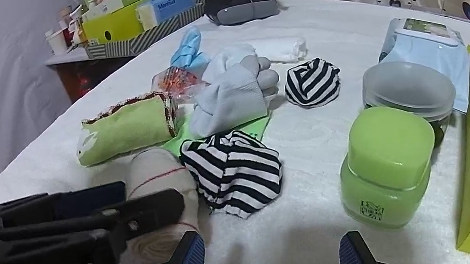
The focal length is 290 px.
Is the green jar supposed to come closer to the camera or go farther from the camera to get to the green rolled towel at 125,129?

farther

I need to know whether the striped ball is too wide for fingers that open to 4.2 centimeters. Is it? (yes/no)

yes

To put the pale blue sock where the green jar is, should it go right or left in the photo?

right

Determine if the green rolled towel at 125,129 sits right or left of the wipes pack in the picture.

left

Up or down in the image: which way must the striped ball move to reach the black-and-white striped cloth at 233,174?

down

